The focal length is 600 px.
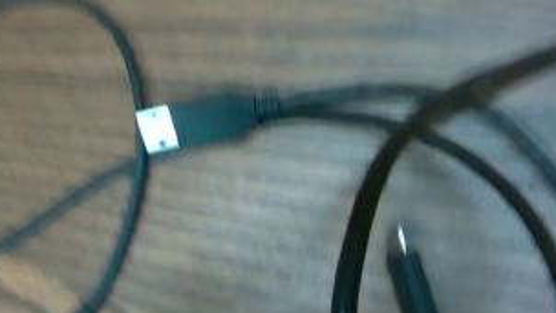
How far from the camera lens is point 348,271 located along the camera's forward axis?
194mm

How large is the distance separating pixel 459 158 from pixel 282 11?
0.08m

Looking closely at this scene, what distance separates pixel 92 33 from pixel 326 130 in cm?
9.8

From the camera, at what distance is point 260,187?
20.3 centimetres

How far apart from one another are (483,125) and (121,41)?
12.9 cm

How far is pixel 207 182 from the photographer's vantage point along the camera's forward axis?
0.676ft

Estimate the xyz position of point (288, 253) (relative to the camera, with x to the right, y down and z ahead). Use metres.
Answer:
(0.003, 0.032, 0.198)

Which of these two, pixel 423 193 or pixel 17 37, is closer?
pixel 423 193

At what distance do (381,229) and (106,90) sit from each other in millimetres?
110

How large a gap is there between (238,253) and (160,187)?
0.04m

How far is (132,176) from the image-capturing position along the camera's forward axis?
210 mm

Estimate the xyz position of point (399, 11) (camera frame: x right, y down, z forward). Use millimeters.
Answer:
(39, -48, 205)

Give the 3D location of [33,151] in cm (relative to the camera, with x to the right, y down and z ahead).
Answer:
(-9.5, -0.2, 21.9)

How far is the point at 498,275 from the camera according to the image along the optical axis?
188mm

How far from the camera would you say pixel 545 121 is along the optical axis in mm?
192

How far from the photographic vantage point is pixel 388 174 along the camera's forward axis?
0.646 ft

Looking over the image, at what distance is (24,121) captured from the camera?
22.1 centimetres

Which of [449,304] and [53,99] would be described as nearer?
[449,304]

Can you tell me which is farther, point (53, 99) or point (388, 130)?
point (53, 99)

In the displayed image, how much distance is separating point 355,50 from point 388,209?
0.05m

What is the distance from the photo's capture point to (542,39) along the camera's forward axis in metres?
0.20
